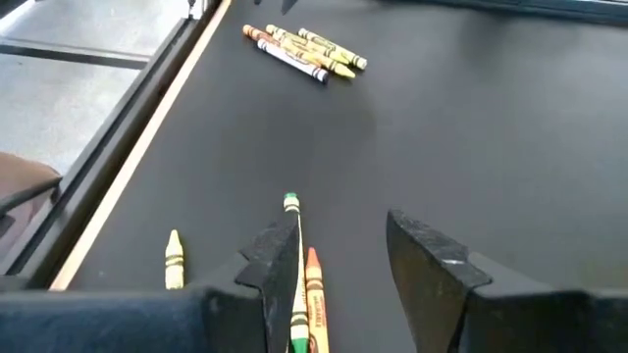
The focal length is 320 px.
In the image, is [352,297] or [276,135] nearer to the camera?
[352,297]

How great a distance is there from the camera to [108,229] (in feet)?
0.589

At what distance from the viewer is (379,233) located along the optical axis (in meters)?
0.189

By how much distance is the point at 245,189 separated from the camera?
0.203 meters

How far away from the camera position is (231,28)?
1.063 feet

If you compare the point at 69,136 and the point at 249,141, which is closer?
the point at 249,141

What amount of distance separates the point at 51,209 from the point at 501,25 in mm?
455

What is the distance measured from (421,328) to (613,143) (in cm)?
28.4

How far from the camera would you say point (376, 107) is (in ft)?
0.860

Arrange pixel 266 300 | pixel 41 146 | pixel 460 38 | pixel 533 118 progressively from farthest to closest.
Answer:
pixel 41 146 > pixel 460 38 > pixel 533 118 > pixel 266 300

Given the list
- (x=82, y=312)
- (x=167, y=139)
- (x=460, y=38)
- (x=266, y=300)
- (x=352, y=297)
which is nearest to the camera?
(x=82, y=312)

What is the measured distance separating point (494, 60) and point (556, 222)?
0.189 meters

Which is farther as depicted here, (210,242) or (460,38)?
(460,38)

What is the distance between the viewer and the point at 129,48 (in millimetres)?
1650

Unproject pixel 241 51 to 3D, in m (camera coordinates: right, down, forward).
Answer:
(-0.067, -0.116, 0.300)

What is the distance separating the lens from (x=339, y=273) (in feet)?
0.568

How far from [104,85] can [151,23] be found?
599 mm

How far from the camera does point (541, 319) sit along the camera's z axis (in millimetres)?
41

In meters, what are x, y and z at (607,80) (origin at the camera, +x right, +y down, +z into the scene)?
(0.287, -0.091, 0.309)

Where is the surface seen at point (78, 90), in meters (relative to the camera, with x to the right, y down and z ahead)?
(-1.051, -0.376, 1.421)

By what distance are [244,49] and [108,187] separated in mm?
174

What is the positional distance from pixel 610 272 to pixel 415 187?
0.118 metres

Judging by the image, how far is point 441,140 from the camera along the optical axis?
0.795 feet
